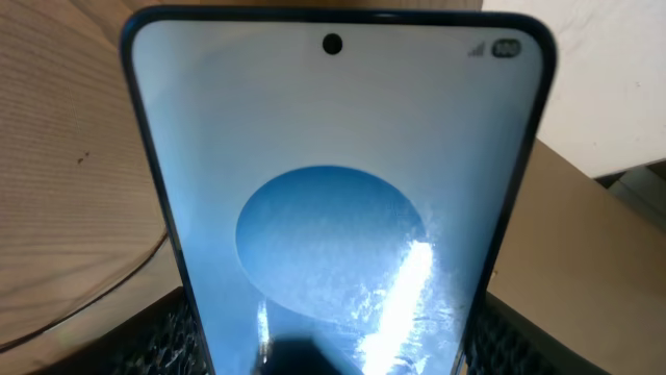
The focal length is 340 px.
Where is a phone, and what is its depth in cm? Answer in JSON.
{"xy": [338, 123], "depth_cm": 6.5}
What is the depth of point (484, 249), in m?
0.074
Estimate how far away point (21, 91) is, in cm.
16.6
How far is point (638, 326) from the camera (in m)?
0.674
